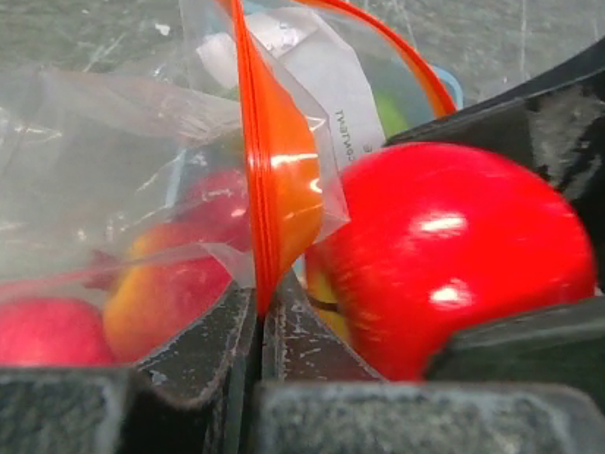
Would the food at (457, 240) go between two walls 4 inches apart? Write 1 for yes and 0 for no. 1
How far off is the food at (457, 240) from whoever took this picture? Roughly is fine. 5 inches
